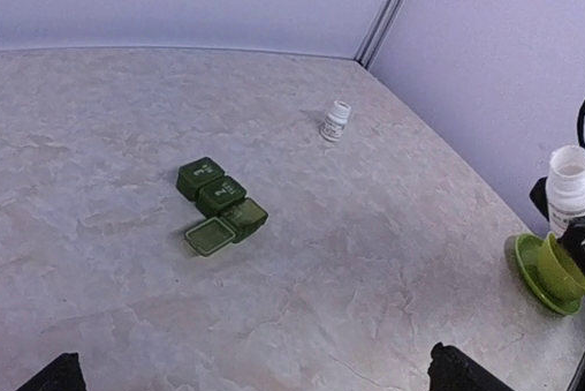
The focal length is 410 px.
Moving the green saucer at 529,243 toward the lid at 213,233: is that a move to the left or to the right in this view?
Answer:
left
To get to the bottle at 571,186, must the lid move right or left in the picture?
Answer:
right
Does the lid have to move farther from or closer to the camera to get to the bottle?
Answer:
closer
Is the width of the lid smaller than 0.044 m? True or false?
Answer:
true
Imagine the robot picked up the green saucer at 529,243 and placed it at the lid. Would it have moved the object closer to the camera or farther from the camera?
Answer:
closer
